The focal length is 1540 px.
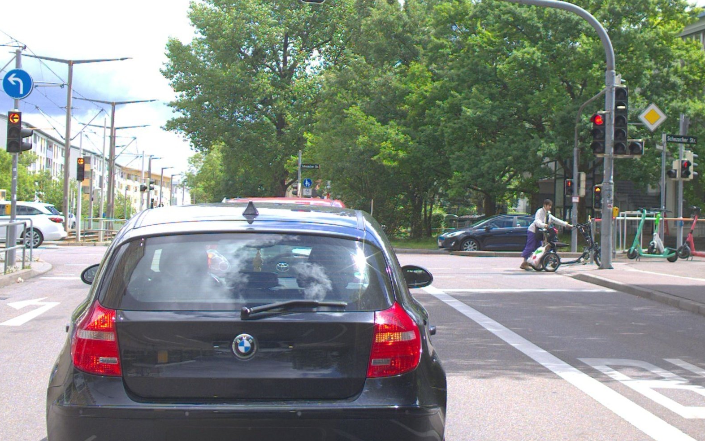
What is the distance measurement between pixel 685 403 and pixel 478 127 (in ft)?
161

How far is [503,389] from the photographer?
11.9 meters

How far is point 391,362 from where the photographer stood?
20.2ft

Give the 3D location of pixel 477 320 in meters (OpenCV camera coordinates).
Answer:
(1.51, 1.19, 18.48)

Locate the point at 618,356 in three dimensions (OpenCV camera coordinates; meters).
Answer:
(2.53, 1.29, 14.70)

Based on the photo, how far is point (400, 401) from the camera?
242 inches

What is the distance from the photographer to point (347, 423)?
600 centimetres

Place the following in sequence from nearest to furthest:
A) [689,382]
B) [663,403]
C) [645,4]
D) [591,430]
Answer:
1. [591,430]
2. [663,403]
3. [689,382]
4. [645,4]

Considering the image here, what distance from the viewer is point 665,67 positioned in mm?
56991

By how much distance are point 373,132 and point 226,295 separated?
64412mm

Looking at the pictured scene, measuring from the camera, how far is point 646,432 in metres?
9.92

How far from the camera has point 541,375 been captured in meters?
12.9

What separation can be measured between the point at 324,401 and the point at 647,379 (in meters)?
7.32

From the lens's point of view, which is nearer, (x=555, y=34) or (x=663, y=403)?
(x=663, y=403)

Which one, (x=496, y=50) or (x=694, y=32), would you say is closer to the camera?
(x=694, y=32)

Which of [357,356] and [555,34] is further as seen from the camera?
[555,34]

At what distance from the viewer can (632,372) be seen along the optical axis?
1339 centimetres

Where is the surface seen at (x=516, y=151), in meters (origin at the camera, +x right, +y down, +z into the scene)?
(6.15, -2.56, 57.49)

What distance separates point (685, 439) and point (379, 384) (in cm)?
401

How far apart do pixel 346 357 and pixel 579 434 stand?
3.98 metres

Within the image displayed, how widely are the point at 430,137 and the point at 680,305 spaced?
45.0 metres

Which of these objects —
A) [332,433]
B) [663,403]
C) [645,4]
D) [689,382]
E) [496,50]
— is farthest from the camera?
[496,50]

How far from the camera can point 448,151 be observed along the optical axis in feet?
217
